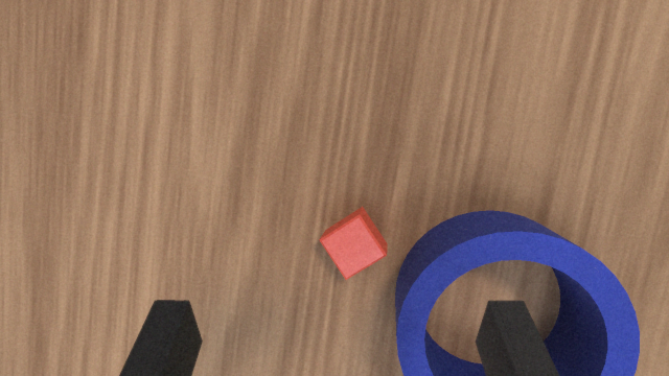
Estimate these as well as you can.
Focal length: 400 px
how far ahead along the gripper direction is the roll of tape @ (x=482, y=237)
0.061 meters

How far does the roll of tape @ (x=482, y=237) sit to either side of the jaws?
right 0.062 meters

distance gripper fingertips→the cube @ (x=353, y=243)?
0.096 meters

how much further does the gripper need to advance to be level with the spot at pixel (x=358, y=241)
0.083 meters

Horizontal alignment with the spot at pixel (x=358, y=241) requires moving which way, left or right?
right

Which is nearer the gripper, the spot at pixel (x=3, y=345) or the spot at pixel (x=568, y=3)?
the spot at pixel (x=568, y=3)

